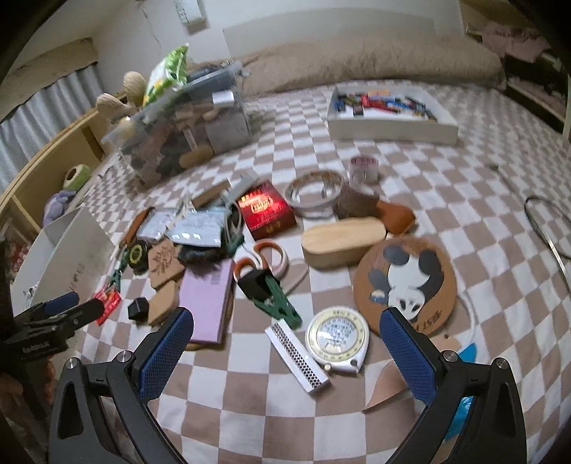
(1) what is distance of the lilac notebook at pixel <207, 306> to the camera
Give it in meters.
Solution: About 0.207m.
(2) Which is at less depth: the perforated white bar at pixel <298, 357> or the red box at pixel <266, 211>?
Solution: The perforated white bar.
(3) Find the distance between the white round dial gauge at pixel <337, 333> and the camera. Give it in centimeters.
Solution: About 16.2cm.
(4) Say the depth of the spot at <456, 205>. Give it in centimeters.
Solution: About 22.6cm.
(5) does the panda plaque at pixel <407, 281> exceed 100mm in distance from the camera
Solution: Yes.
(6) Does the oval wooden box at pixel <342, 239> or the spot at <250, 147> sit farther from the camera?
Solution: The spot at <250, 147>.
